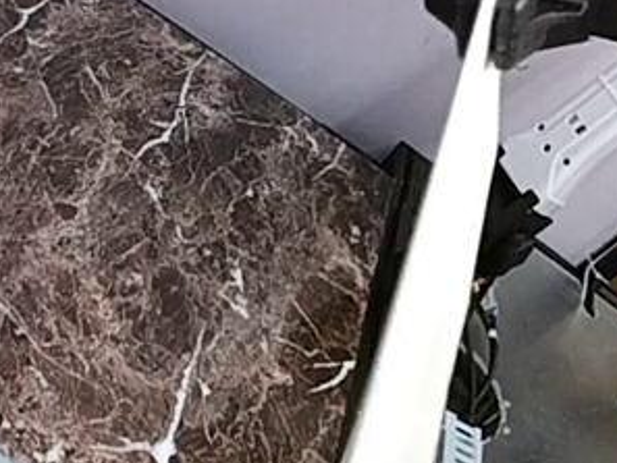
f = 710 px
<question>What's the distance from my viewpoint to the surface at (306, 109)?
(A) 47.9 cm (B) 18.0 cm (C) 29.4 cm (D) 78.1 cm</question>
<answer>(D) 78.1 cm</answer>
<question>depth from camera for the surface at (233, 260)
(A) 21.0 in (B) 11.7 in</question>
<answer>(A) 21.0 in</answer>
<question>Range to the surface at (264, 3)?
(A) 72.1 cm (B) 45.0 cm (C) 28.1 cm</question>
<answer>(A) 72.1 cm</answer>
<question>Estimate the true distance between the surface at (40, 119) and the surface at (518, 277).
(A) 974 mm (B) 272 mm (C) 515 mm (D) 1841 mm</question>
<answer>(C) 515 mm</answer>
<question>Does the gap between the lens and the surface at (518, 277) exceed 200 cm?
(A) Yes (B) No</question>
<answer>(B) No</answer>
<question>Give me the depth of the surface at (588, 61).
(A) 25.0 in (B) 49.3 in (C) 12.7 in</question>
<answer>(A) 25.0 in</answer>
